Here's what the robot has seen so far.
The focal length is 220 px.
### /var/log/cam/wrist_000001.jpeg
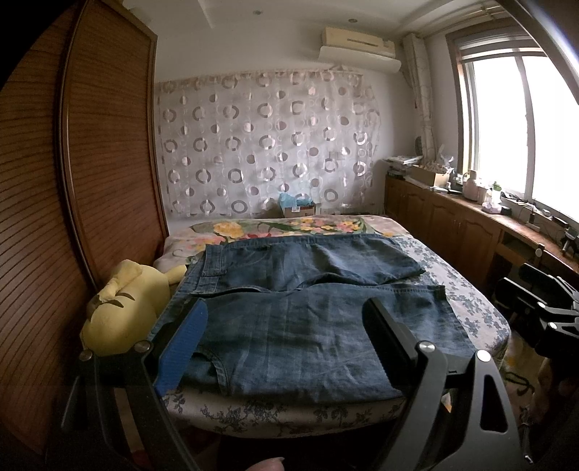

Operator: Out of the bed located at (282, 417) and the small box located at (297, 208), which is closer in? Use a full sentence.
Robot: The bed located at (282, 417) and the small box located at (297, 208) differ in depth, and the closer of them is the bed.
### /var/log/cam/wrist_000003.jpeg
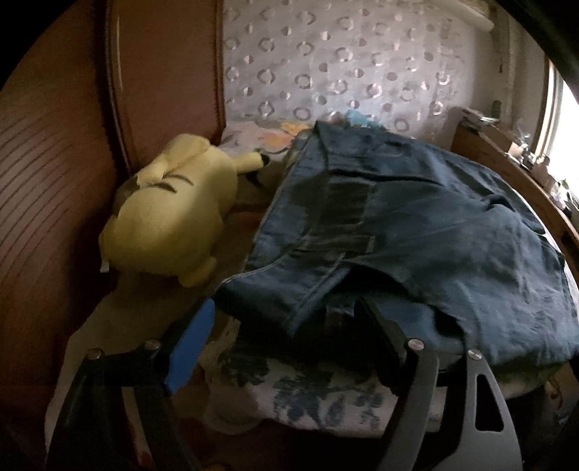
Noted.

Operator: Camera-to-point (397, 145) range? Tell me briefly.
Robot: Point (397, 145) is at a depth of 0.37 meters.
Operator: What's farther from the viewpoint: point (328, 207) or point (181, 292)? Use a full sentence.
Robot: Comparing point (181, 292) and point (328, 207), the more distant object is point (181, 292).
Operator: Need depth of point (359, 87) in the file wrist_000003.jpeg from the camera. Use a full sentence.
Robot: The distance from the camera to point (359, 87) in the file wrist_000003.jpeg is 1.57 meters.
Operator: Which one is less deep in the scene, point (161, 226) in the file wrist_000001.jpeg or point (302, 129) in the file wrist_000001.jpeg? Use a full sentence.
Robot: Of point (161, 226) in the file wrist_000001.jpeg and point (302, 129) in the file wrist_000001.jpeg, the camera is closer to point (161, 226) in the file wrist_000001.jpeg.
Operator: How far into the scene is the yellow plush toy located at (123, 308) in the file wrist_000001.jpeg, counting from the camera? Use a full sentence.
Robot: As far as I can tell, the yellow plush toy located at (123, 308) in the file wrist_000001.jpeg is 0.46 meters from the camera.
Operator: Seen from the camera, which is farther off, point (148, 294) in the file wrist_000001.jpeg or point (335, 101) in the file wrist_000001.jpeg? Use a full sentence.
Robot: Given point (148, 294) in the file wrist_000001.jpeg and point (335, 101) in the file wrist_000001.jpeg, the farther one from the lens is point (335, 101) in the file wrist_000001.jpeg.
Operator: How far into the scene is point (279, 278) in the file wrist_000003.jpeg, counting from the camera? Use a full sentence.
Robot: Point (279, 278) in the file wrist_000003.jpeg lies at roughly 0.14 meters from the camera.
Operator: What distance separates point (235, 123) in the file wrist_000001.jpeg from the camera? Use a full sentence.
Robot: From the lens, point (235, 123) in the file wrist_000001.jpeg is about 1.90 meters away.
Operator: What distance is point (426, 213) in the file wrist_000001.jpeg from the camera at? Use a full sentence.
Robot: As far as I can tell, point (426, 213) in the file wrist_000001.jpeg is 1.65 meters from the camera.
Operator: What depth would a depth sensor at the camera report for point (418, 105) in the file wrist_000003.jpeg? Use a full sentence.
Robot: The scene depth at point (418, 105) in the file wrist_000003.jpeg is 1.52 meters.
